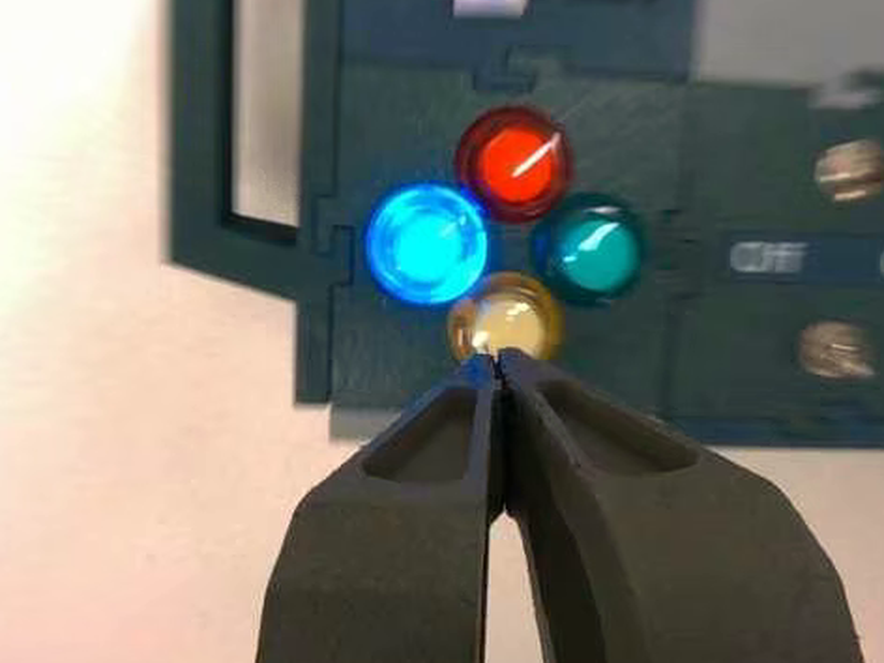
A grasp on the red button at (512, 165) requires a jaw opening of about 3 centimetres.
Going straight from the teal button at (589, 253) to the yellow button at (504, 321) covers 3 centimetres.
